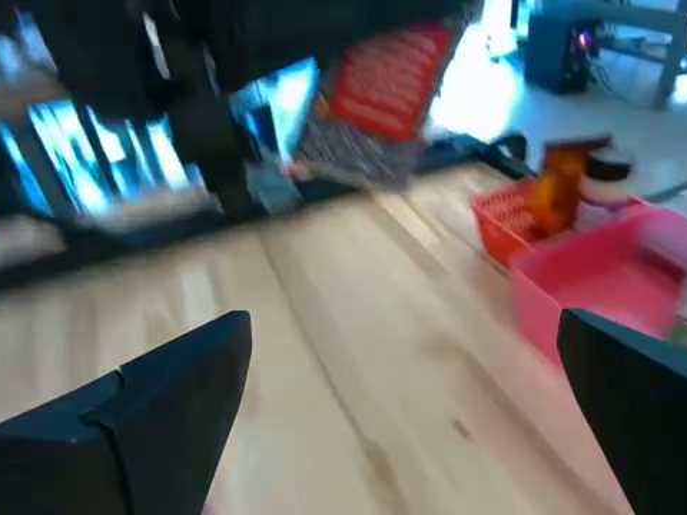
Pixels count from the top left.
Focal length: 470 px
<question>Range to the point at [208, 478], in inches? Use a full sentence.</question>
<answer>The distance from the camera to the point at [208, 478] comes out to 3.5 inches.</answer>
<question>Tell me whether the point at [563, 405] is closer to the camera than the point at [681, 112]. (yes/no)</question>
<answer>yes</answer>
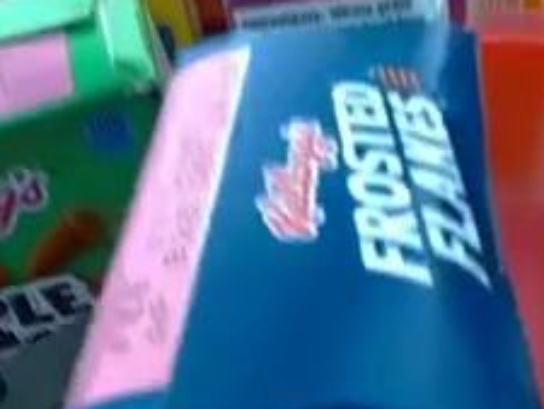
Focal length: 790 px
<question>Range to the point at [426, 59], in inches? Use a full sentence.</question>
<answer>The distance from the camera to the point at [426, 59] comes out to 3.5 inches.</answer>
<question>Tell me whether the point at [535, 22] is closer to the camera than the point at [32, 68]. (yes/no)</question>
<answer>no</answer>
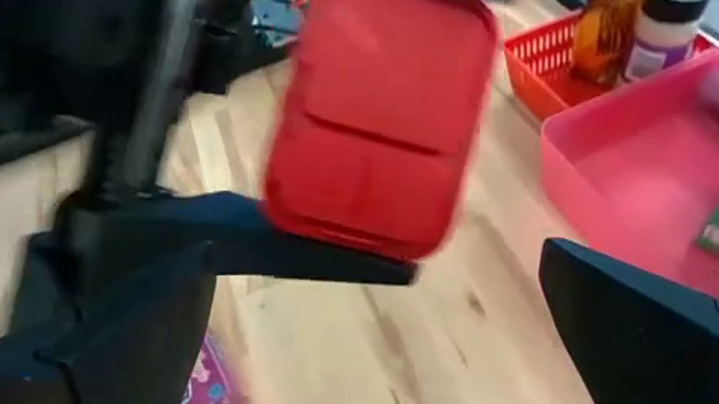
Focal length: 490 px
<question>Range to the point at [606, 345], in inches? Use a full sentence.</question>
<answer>The distance from the camera to the point at [606, 345] comes out to 3.5 inches.</answer>
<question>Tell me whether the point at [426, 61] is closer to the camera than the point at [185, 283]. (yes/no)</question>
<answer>no</answer>
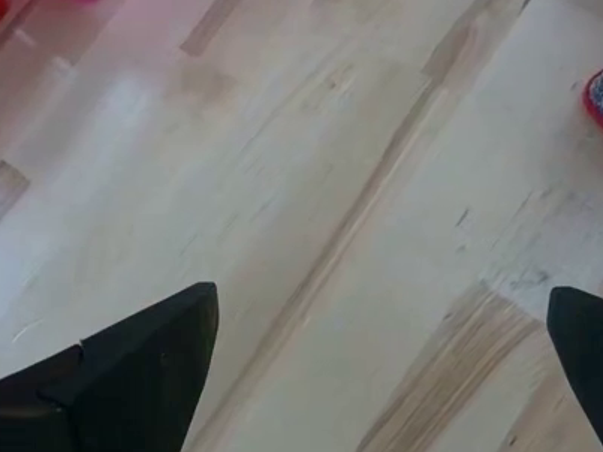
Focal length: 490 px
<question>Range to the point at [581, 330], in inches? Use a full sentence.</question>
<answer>The distance from the camera to the point at [581, 330] comes out to 3.6 inches.</answer>
